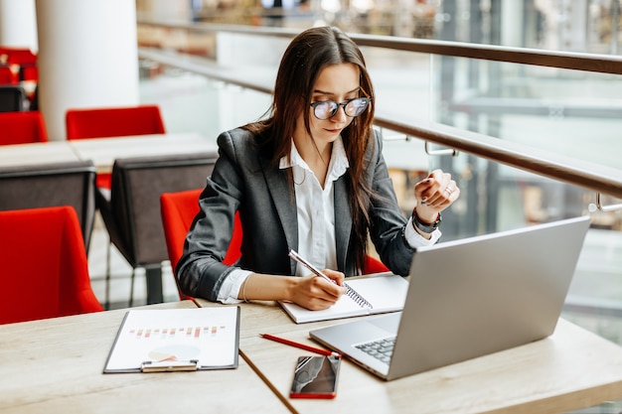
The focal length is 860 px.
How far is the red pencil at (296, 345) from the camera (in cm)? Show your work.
Opposite edges: (260, 335), (340, 357)
True size across the view ≈ 16.4 cm
Apparent size = sqrt((340 - 260)^2 + (357 - 335)^2) = 83 px
Distance from the camera = focal length * true size / apparent size = 860 * 16.4 / 83 = 169.9 cm
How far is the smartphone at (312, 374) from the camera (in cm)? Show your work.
Opposite edges: (292, 376), (339, 376)
True size across the view ≈ 8.2 cm
Apparent size = 339 - 292 = 47 px
Distance from the camera = focal length * true size / apparent size = 860 * 8.2 / 47 = 150.0 cm
